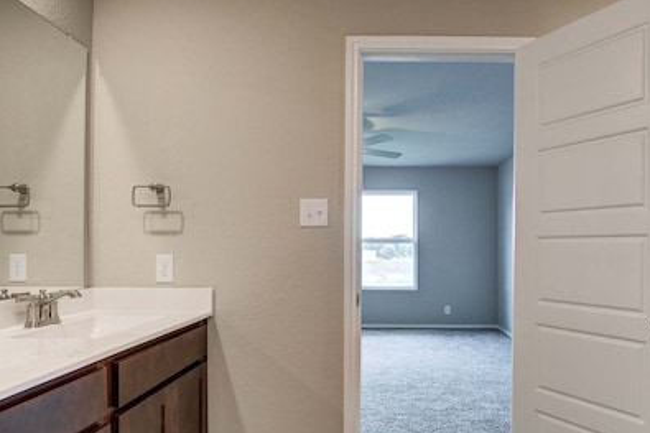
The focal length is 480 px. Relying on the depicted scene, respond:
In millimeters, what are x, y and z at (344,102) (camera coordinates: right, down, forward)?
(98, -510, 2206)

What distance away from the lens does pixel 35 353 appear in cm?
141

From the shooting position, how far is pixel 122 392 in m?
1.49

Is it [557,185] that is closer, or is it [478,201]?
[557,185]

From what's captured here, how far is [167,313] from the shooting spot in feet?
7.13

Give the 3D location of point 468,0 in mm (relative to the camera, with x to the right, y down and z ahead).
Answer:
(655, -971, 2180)

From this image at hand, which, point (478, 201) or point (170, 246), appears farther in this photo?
point (478, 201)

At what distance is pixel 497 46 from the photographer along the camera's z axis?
2139 mm

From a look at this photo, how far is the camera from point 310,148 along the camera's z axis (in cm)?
222

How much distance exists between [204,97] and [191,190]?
43 cm

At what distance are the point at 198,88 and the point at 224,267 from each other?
32.7 inches

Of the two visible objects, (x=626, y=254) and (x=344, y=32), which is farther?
(x=344, y=32)

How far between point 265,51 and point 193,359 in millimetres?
1397

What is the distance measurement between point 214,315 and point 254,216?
0.49 m

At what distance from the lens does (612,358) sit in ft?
5.36

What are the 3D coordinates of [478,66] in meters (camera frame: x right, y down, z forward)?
(1.08, -1.04, 3.34)

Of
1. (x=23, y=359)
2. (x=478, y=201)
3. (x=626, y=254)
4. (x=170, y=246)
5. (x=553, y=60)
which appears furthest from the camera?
(x=478, y=201)

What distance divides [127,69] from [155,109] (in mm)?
223

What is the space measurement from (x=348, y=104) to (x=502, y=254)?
17.8 ft

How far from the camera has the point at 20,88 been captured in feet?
6.44

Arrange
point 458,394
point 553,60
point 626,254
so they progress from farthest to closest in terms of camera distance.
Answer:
point 458,394 > point 553,60 > point 626,254

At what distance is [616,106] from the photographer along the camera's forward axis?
1.68 metres

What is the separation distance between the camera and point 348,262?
7.09ft
